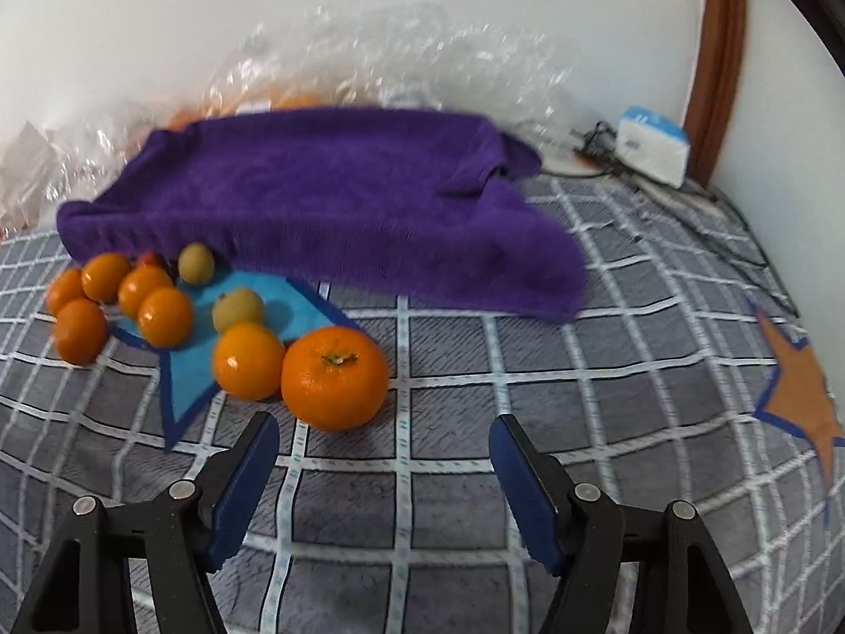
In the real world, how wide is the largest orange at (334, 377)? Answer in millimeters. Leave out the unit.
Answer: 41
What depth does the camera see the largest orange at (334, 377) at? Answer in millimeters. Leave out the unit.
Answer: 126
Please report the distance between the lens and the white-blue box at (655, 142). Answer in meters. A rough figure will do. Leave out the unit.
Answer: 0.27
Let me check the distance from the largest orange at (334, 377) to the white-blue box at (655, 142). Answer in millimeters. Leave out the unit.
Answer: 408
